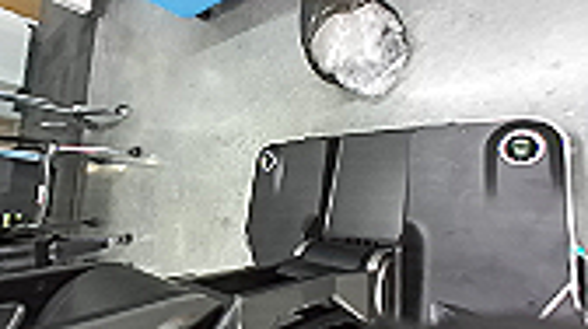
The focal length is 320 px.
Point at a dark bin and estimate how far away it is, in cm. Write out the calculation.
Location: (309, 43)
Edge pixels: (306, 49), (411, 49)
Apparent size = 411 - 306 = 105 px
Real size ≈ 30.1 cm
Distance from the camera = focal length × real size / apparent size = 320 × 30.1 / 105 = 91.7 cm
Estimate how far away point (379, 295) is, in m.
0.492
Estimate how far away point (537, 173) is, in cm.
47.0
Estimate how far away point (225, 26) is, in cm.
147.7
